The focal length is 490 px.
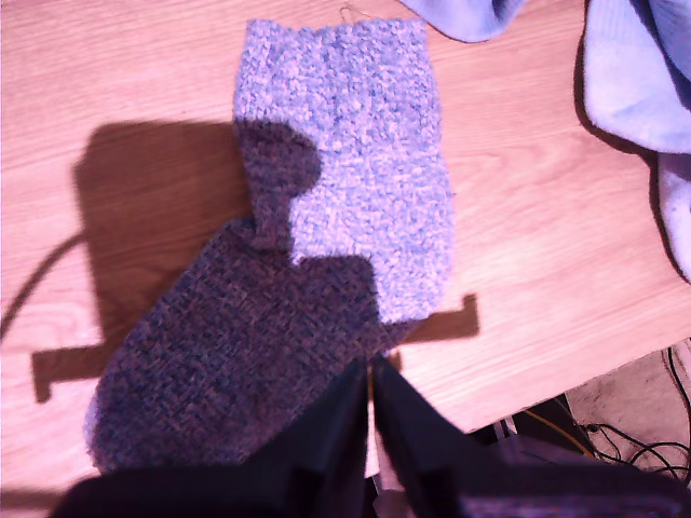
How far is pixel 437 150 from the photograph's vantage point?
21.8cm

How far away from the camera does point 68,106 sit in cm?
19.5

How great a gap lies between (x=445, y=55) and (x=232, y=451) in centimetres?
19.6

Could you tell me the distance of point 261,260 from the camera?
0.202 m

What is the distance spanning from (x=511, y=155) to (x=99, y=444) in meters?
0.213

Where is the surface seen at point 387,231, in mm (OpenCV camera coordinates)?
(15, -14, 210)

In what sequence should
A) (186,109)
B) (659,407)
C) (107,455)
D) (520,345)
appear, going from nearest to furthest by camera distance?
(107,455) → (186,109) → (520,345) → (659,407)

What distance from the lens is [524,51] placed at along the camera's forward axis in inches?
9.42

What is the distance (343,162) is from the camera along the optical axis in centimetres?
20.5

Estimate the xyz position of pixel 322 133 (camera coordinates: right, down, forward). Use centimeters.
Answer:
(-1.3, -5.5, 20.5)

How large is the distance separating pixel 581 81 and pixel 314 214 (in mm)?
154

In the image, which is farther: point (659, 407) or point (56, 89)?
point (659, 407)

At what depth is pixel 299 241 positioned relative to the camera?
0.201 metres

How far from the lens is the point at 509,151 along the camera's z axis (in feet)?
0.770

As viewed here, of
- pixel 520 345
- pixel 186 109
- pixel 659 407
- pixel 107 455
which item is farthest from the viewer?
pixel 659 407

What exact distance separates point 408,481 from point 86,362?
157mm

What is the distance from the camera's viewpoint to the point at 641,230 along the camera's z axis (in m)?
0.248

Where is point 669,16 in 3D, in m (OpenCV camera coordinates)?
(0.155, -0.121, 0.237)

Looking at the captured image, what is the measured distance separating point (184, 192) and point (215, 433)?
0.317 ft

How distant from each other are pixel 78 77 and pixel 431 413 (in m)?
0.191

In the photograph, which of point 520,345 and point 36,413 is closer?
point 36,413

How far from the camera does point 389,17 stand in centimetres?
22.5

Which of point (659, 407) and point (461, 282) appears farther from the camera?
point (659, 407)
